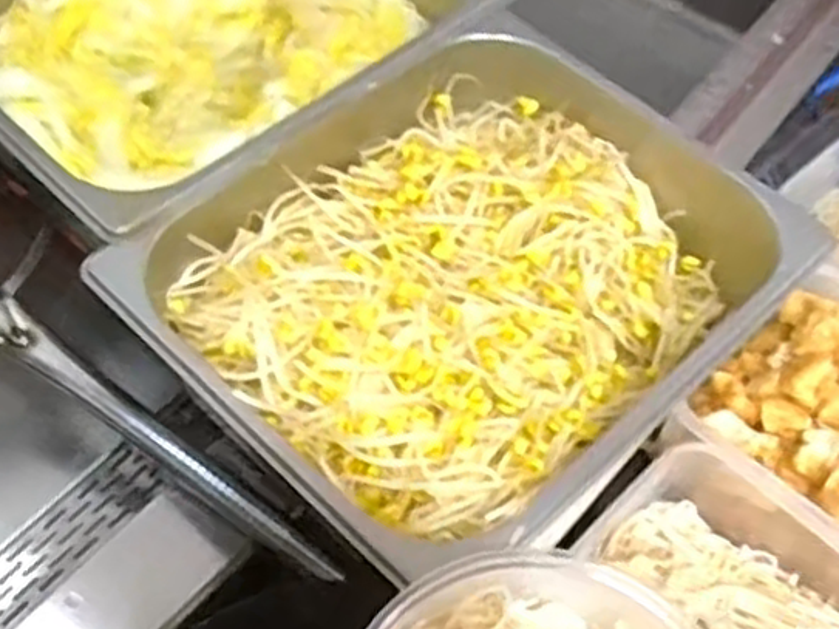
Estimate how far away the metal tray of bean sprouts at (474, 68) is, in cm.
54.9
